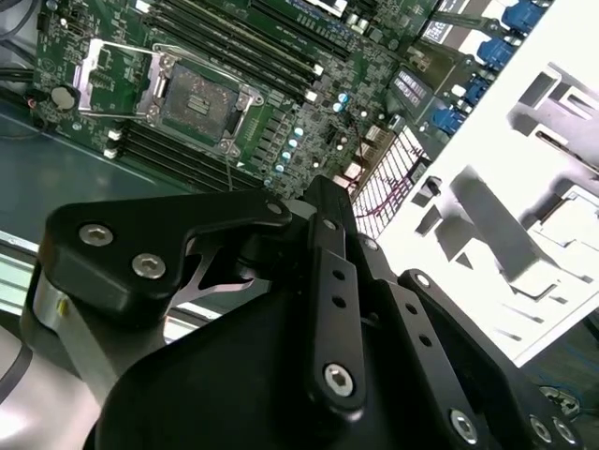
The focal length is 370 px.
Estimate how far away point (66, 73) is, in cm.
32.8
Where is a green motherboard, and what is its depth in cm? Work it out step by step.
Location: (211, 94)
Opposite edges: (44, 98), (387, 98)
Apparent span = 387 - 44 = 343 px
Actual span: about 31.5 cm
Distance from the camera = focal length * actual span / apparent span = 370 * 31.5 / 343 = 34.0 cm
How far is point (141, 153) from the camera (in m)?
0.36
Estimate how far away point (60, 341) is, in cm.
8.3
